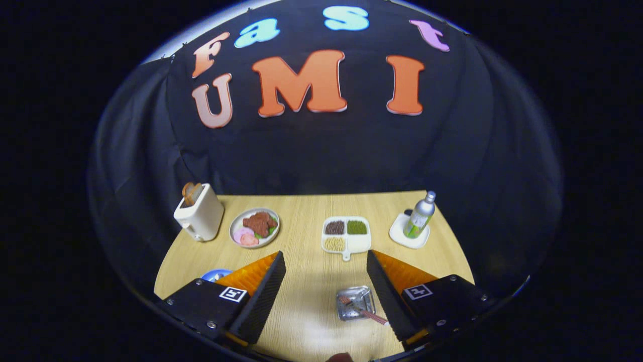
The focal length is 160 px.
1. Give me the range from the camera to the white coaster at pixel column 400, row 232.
That's 0.494 m.
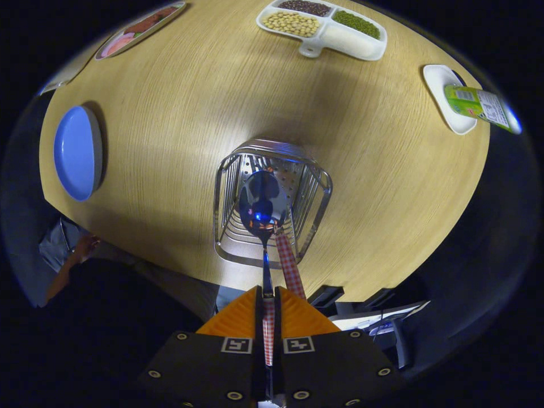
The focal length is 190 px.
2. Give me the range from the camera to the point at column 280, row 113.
That's 0.178 m.
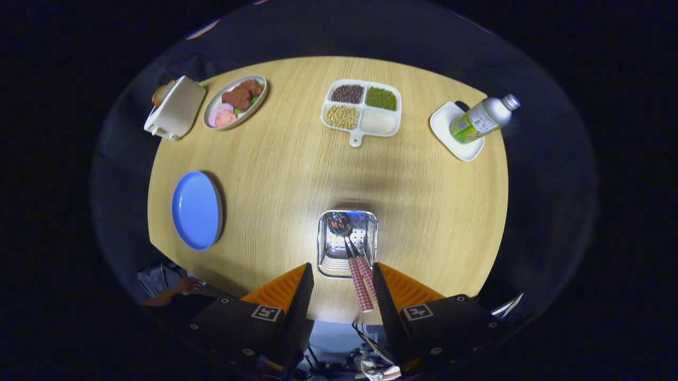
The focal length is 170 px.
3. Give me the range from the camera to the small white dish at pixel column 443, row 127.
That's 0.297 m.
